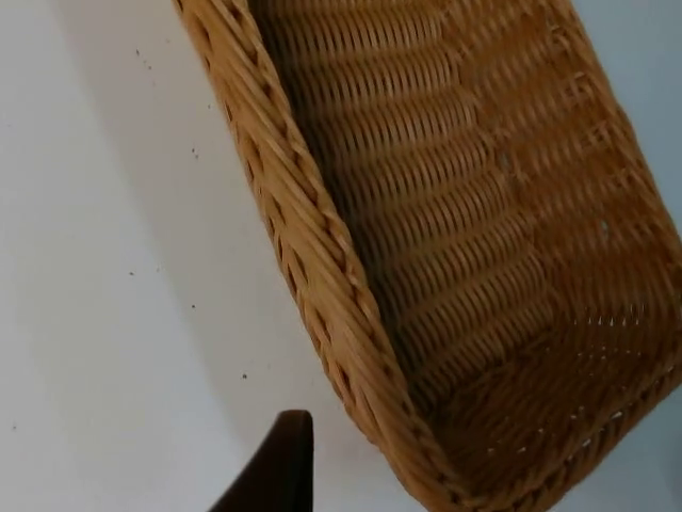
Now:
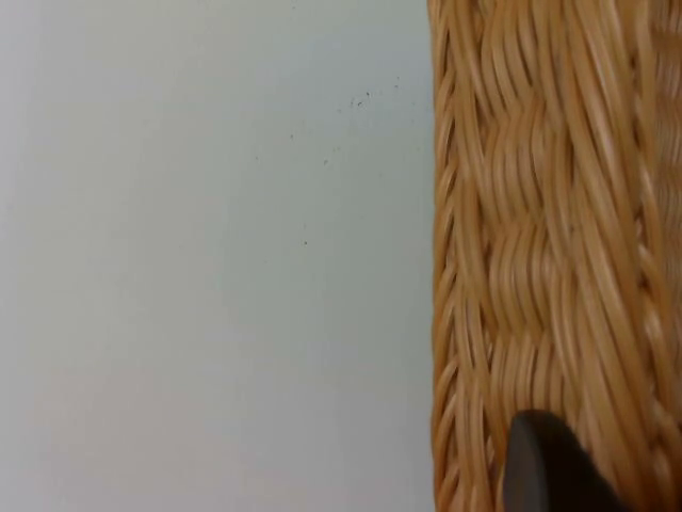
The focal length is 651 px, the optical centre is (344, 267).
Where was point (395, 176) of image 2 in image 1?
out of view
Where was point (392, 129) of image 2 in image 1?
out of view
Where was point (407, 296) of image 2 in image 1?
out of view
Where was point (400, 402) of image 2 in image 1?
out of view
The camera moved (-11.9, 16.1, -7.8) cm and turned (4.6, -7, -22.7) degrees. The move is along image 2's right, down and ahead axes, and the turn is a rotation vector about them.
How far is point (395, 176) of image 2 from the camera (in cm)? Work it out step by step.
Match in image 1: out of view, so can't triangulate
Estimated depth ≈ 28.6 cm
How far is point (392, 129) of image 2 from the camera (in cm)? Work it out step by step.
Match in image 1: out of view, so can't triangulate
Estimated depth ≈ 28.9 cm
